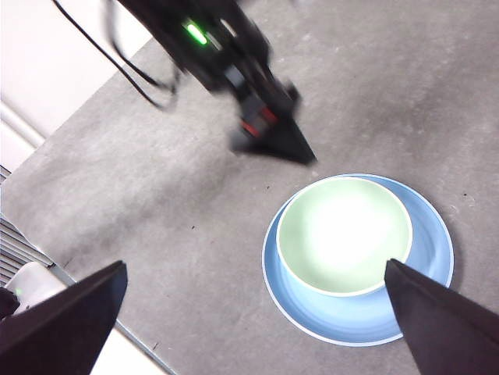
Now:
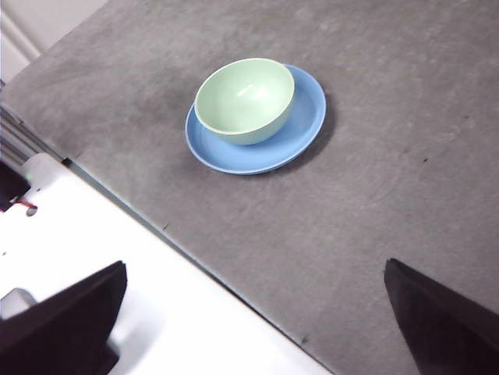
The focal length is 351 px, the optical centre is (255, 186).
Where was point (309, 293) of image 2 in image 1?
out of view
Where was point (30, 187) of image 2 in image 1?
[19, 304]
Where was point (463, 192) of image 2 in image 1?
[476, 287]
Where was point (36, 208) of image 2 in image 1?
hidden
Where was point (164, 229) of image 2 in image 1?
[154, 349]
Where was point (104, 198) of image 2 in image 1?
hidden
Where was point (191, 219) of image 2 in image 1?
[182, 335]
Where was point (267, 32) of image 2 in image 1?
hidden
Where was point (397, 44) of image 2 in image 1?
[381, 117]
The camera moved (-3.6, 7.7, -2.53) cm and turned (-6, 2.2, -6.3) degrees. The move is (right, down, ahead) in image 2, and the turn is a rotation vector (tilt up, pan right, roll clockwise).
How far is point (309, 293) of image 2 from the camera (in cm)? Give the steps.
In image 1: out of view, so can't triangulate
Depth by eye ≈ 36.9 cm
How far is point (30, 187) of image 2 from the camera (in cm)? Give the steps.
In image 1: (19, 304)
Lens distortion: small
Corrected for the turn = (19, 304) rotated by (6, -2.2, 6.3) degrees = (-4, 240)
Shift in y = 240 - 187 = 53 px
Pixels from centre = 240 - 186 = 54 px
Depth = (focal length * move down - pixels from centre * move ahead) / shift = (351 * 7.7 - 54 * (-2.53)) / 53 = (2702.7 - (-136.62)) / 53 = 2839.32 / 53 = 53.6 cm
